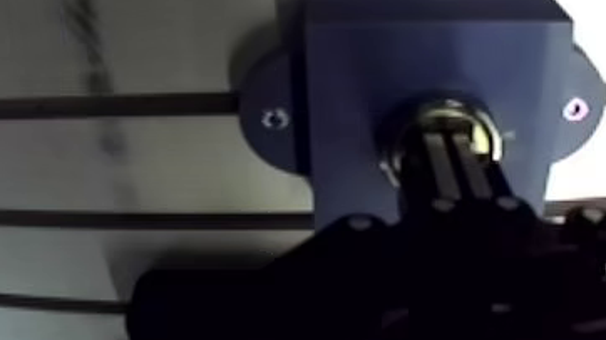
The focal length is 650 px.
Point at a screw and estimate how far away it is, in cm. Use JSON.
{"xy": [277, 116], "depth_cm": 20.0}
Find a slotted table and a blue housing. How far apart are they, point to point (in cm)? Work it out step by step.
Slotted table: at (42, 161), depth ≈ 21.8 cm
Blue housing: at (364, 52), depth ≈ 17.2 cm
Offset across the image ≈ 11.9 cm
Depth offset = 21.8 - 17.2 = 4.6 cm
Distance = sqrt(offset across the image^2 + depth offset^2) = sqrt(11.9^2 + 4.6^2) = 12.8 cm
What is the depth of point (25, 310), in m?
0.26
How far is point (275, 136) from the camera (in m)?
0.20
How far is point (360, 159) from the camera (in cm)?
18.8
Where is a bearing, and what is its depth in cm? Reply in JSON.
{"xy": [402, 131], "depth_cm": 17.6}
